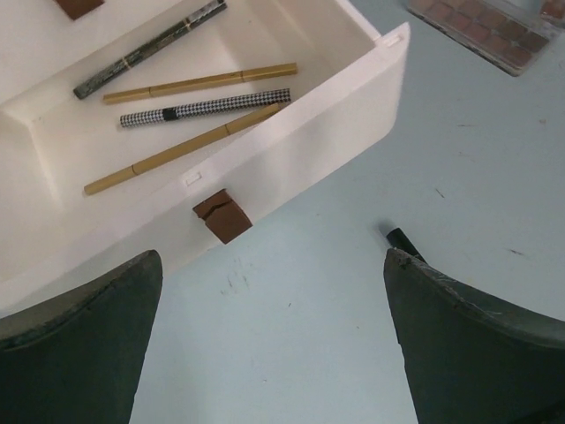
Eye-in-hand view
<question>Which side of the fingers is the drawer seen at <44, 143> on, and how far over (centimetres)? Roughly is fine. Write numbers in words.</question>
<answer>eighteen centimetres left</answer>
<question>teleop check: sideways distance from claw to the dark pencil seen at <138, 57> (centimetres)? Roughly is fine. Write numbers in words.</question>
<answer>eleven centimetres left</answer>
<question>How far must the end effector move forward until its tips are level with the dark pencil seen at <138, 57> (centimetres)? Roughly is fine. Write numbers in words.</question>
<answer>twenty-one centimetres</answer>
